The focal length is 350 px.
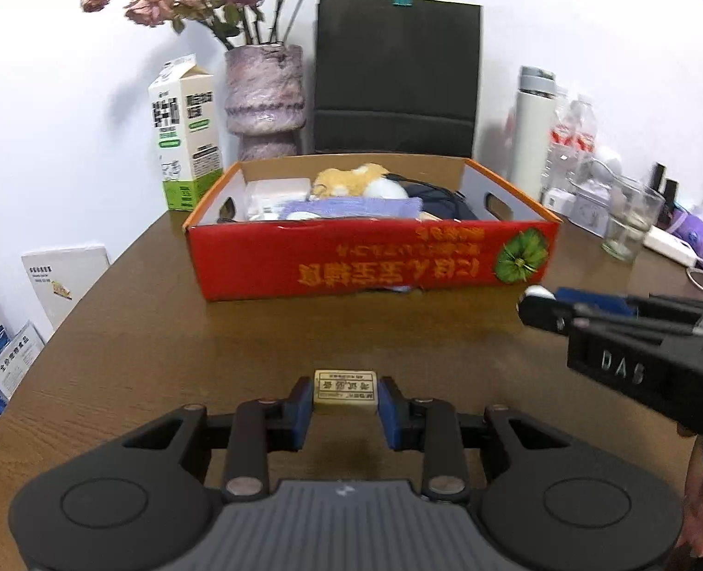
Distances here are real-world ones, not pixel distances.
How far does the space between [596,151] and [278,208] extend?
62.7cm

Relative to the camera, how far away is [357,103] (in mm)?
466

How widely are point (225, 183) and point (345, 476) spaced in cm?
32.0

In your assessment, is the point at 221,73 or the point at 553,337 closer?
the point at 553,337

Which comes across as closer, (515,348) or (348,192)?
(515,348)

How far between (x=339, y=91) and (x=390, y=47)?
0.10 metres

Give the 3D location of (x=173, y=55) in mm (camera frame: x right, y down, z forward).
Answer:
(-341, -451, 492)

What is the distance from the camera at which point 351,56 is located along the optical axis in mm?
427

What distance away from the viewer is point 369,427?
0.606ft

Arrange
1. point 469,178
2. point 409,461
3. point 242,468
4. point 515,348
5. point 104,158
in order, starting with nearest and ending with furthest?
point 242,468, point 409,461, point 515,348, point 469,178, point 104,158

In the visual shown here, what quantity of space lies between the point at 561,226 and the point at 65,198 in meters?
1.08

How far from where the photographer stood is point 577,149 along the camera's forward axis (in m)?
0.53

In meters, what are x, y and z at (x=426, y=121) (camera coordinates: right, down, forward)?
(0.115, -0.251, 0.477)

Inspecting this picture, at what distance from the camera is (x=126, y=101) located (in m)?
0.53

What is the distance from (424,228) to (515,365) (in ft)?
0.40

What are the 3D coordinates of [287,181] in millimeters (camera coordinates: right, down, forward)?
(-82, -134, 427)

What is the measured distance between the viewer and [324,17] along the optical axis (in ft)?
1.29

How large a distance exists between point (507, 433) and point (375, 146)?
0.49m

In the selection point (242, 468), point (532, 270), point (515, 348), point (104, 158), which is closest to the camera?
point (242, 468)

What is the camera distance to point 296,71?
0.46 m

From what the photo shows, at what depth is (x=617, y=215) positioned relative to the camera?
14.25 inches

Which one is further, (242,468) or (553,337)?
(553,337)

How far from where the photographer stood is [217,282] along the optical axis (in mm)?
267
